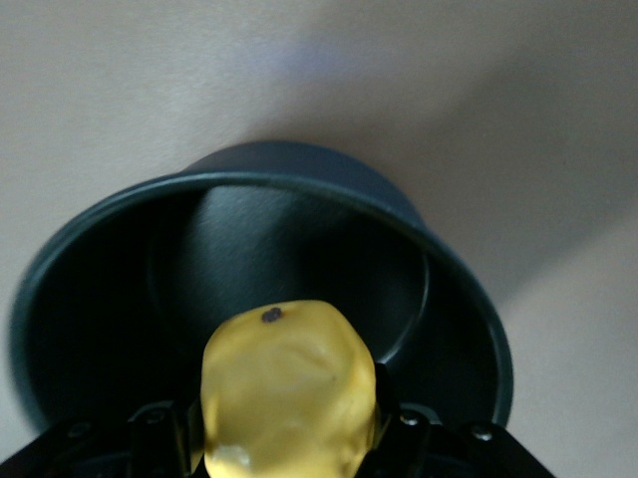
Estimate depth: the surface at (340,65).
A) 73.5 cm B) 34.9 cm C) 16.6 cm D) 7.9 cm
C) 16.6 cm
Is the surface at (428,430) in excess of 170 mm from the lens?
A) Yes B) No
B) No
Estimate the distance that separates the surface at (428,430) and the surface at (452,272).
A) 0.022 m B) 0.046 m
B) 0.046 m
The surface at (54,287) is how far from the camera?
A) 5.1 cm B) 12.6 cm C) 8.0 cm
B) 12.6 cm
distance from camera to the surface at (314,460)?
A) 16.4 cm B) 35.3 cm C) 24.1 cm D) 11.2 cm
D) 11.2 cm
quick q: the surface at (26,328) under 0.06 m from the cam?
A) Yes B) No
B) No
